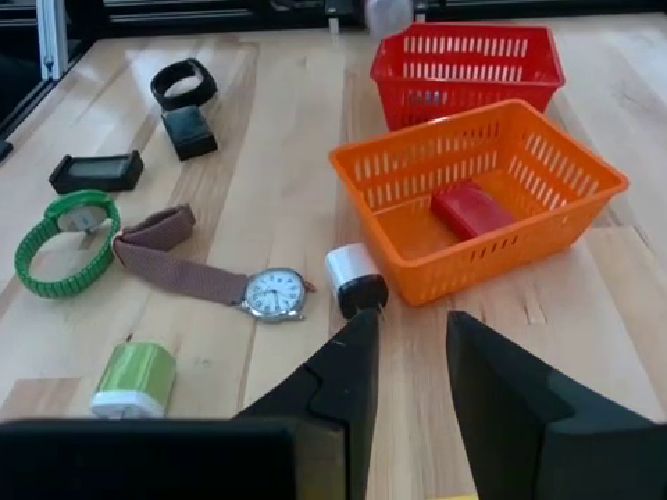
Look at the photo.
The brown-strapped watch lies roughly 21.6 centimetres from the fingertips.
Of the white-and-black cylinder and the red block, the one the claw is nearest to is the white-and-black cylinder.
